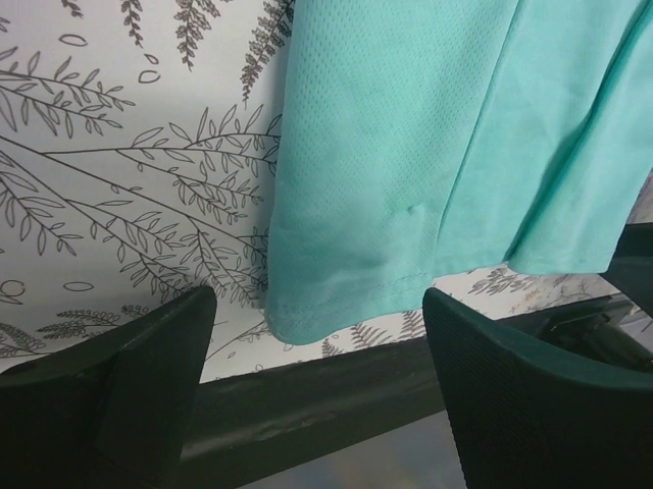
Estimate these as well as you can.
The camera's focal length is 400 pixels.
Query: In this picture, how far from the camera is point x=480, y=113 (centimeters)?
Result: Roughly 16.0 cm.
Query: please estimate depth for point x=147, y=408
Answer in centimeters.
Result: Roughly 9.7 cm.
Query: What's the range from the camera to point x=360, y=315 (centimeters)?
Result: Roughly 16.7 cm.
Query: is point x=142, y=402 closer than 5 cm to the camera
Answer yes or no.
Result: No.
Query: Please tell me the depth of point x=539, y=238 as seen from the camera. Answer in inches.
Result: Roughly 9.0 in.
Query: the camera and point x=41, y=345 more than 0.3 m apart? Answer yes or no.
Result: No.
